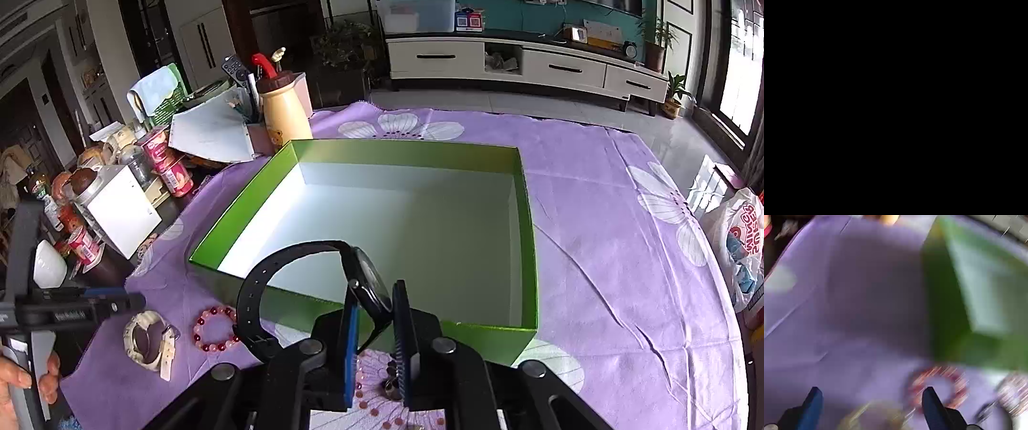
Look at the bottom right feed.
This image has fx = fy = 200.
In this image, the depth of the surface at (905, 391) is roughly 18.2 cm.
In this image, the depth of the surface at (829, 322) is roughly 19.4 cm.
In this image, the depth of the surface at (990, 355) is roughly 18.2 cm.
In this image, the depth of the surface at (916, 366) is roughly 19.9 cm.
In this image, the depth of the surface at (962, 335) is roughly 16.2 cm.
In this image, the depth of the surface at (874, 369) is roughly 18.3 cm.
